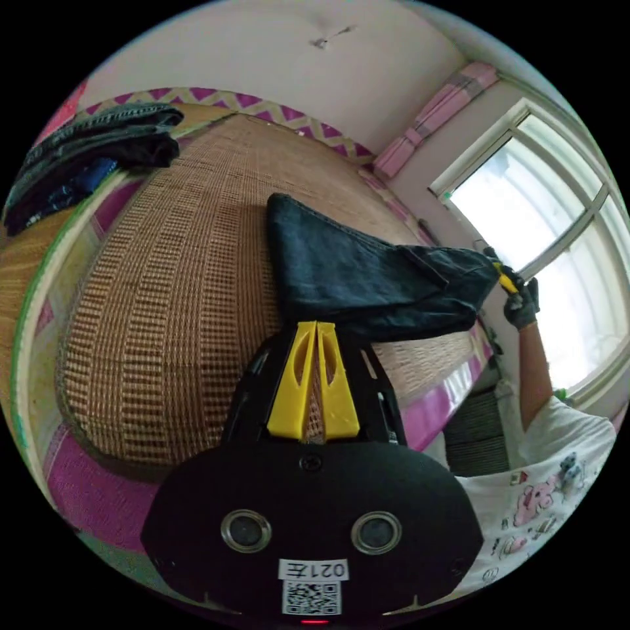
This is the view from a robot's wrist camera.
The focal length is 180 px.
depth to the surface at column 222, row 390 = 0.119 metres.
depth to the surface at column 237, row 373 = 0.132 metres.
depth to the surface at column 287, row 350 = 0.094 metres.
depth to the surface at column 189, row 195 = 0.183 metres.
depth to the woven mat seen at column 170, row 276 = 0.132 metres.
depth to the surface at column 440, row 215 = 1.056 metres.
